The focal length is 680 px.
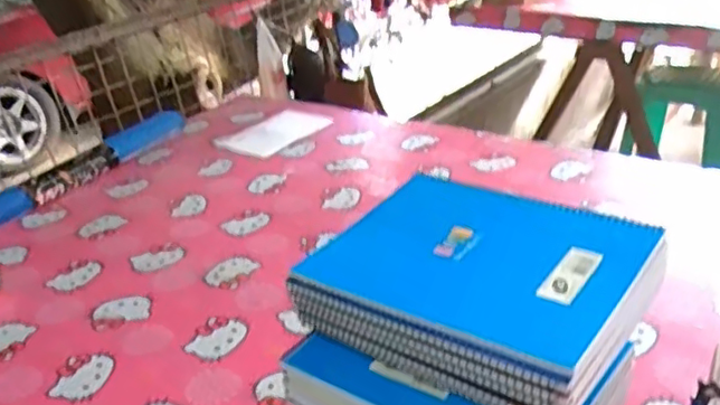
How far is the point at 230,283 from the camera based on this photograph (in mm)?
998

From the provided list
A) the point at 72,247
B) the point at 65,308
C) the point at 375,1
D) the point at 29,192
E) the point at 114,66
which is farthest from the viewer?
the point at 375,1

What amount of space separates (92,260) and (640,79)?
1.90 m

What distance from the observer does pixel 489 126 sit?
290.1cm

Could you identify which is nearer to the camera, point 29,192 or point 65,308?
point 65,308

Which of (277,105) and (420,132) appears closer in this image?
(420,132)

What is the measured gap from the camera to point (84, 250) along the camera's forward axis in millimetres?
1142

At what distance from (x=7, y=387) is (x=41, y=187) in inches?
21.80

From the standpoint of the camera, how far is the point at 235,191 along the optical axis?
49.51 inches

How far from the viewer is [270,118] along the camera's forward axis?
153.5 cm

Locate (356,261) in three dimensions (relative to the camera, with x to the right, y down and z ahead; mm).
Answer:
(-3, 52, 603)

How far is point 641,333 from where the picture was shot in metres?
0.79

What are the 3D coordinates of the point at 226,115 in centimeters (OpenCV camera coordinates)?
(-30.1, -19.4, 159.1)

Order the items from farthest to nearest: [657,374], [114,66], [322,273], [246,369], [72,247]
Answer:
[114,66], [72,247], [246,369], [657,374], [322,273]

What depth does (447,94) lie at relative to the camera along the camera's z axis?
2.53 meters

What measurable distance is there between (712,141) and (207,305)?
1919mm

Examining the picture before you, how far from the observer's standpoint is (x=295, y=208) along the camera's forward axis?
3.879 ft

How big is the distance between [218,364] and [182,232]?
0.37m

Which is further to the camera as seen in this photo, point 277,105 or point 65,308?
point 277,105

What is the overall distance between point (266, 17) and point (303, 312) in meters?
1.40

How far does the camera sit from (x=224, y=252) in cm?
107.7

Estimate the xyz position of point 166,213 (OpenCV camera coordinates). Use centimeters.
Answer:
(-33.9, 2.1, 122.0)

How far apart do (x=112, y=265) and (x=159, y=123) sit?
517 millimetres
